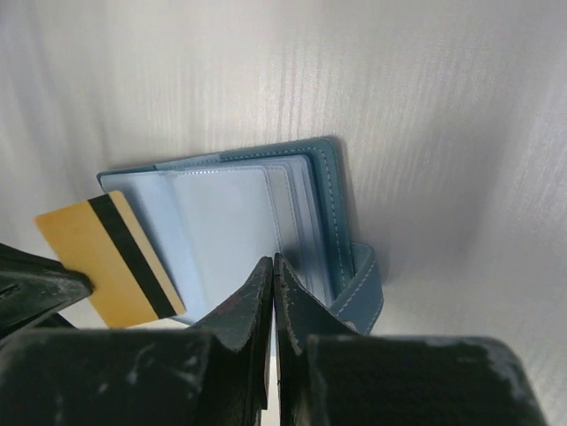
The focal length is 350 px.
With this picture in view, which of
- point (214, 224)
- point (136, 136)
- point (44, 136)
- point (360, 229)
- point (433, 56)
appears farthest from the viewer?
point (44, 136)

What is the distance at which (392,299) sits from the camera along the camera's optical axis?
0.449 feet

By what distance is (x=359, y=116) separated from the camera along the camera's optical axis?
0.394ft

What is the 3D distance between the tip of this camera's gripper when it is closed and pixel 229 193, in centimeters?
3.7

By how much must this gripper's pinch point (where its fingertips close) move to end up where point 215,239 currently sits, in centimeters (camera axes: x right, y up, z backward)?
(-2.9, 0.9, -2.0)

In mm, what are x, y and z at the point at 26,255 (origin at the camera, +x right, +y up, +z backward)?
(-150, -23, -200)

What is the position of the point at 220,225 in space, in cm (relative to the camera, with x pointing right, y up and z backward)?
(-3.0, -0.5, -16.4)

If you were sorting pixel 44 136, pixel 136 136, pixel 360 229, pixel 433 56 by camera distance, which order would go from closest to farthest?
pixel 433 56
pixel 360 229
pixel 136 136
pixel 44 136

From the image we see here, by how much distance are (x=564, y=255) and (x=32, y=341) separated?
126mm

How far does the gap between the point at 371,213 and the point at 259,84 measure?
6.7 cm

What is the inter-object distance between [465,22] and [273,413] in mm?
124

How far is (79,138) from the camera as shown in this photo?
0.225m

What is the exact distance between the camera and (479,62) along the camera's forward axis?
0.097 meters

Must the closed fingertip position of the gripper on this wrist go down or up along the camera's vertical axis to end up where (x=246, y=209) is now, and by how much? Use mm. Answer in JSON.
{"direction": "up", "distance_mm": 23}

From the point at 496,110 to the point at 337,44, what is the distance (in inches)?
2.13

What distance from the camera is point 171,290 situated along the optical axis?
0.206 meters

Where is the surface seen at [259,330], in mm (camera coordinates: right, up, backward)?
(-5, -25, -75)

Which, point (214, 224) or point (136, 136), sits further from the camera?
point (136, 136)

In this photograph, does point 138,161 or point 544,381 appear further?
point 138,161

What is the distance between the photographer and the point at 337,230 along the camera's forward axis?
0.446 ft

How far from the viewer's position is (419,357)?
0.107 feet

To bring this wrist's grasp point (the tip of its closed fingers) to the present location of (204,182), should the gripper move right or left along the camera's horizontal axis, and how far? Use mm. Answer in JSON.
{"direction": "left", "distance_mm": 33}

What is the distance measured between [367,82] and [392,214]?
0.151ft

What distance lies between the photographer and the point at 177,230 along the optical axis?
0.596 feet

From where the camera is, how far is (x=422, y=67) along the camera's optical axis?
0.105m

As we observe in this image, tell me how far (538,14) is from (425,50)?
0.027 m

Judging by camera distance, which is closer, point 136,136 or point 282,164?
point 282,164
